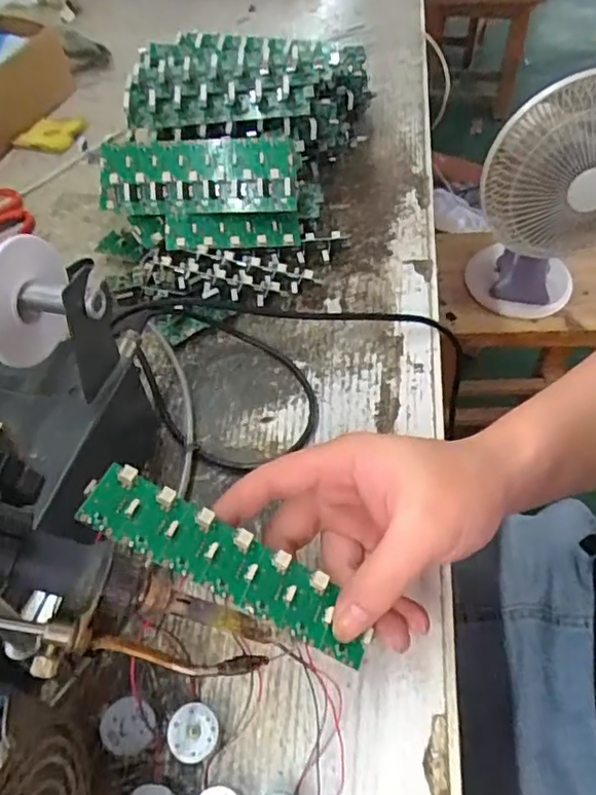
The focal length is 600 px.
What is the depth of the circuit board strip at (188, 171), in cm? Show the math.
Endpoints: (99, 180), (300, 173)
Actual span ≈ 15.0 cm
Apparent span = √((300 − 99)² + (180 − 173)²) = 201 px
Distance = focal length × actual span ÷ apparent span = 600 × 15.0 ÷ 201 = 44.8 cm
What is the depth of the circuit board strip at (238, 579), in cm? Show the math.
Endpoints: (87, 487), (367, 642)
Actual span ≈ 14.2 cm
Apparent span = √((367 − 87)² + (642 − 487)²) = 320 px
Distance = focal length × actual span ÷ apparent span = 600 × 14.2 ÷ 320 = 26.6 cm
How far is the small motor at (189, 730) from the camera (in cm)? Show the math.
Endpoints: (193, 702), (193, 765)
Actual span ≈ 2.9 cm
Apparent span = 765 − 702 = 63 px
Distance = focal length × actual span ÷ apparent span = 600 × 2.9 ÷ 63 = 27.6 cm
